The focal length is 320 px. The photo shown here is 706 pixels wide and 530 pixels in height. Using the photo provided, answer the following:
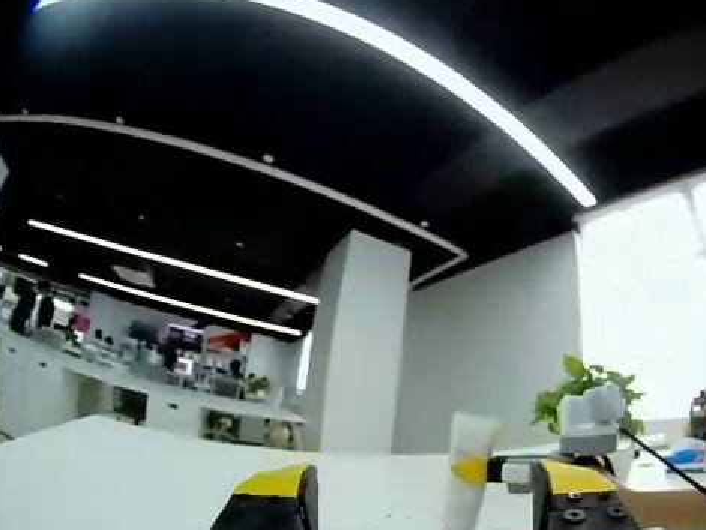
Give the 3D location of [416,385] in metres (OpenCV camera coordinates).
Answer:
(0.697, 1.345, 3.330)

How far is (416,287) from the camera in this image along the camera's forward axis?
3.987m

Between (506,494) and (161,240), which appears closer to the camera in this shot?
(506,494)

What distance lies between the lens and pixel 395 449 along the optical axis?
323.8 cm

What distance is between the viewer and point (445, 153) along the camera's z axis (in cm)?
220.3

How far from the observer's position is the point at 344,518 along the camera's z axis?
1.175 ft

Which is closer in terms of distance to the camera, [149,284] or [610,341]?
[610,341]

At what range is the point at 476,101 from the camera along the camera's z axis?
1.508 meters

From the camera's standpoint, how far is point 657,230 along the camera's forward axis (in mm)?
1523

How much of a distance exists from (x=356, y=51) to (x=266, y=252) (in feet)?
9.017

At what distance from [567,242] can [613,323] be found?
0.854 meters

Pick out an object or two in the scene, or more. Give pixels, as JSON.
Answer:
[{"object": "green plant", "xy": [580, 388]}]

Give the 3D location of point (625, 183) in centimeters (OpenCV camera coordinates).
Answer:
(205.1, -76.8, 176.0)

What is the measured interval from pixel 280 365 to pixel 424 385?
8.507 ft

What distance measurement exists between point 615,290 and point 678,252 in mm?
609

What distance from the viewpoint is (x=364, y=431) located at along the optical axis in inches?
105.54

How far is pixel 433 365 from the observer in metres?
3.224

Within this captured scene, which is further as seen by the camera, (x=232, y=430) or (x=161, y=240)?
(x=161, y=240)
